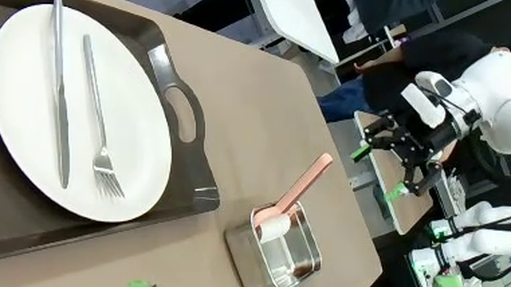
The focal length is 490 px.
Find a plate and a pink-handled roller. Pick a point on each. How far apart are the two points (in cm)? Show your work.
Plate: at (19, 74), depth ≈ 42.1 cm
Pink-handled roller: at (323, 161), depth ≈ 66.7 cm
Offset in the image plane ≈ 32.2 cm
Depth offset = 66.7 - 42.1 = 24.6 cm
Total distance = √(offset in the image plane² + depth offset²) = √(32.2² + 24.6²) = 40.5 cm
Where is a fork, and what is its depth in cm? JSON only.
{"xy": [103, 169], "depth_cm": 48.5}
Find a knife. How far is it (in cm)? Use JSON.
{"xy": [58, 4], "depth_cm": 48.2}
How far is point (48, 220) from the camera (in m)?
0.41
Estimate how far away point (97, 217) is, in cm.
43.7
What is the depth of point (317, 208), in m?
0.99
